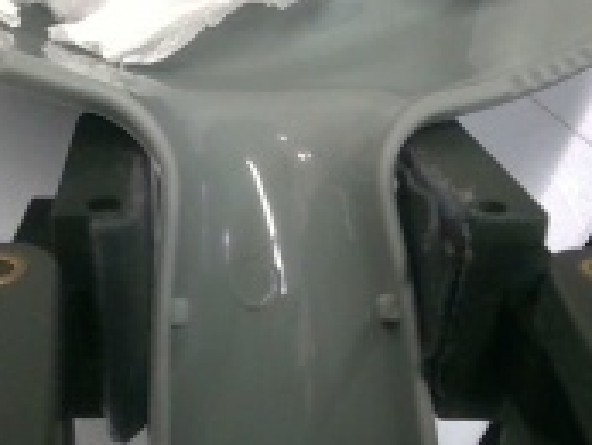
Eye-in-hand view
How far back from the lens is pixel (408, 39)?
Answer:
116 mm
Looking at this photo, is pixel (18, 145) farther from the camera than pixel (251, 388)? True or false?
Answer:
True
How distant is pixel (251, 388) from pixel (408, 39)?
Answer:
60 mm
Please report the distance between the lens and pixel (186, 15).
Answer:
100 mm
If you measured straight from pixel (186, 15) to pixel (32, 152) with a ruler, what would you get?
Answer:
34 mm
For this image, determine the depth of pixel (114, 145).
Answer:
92 mm
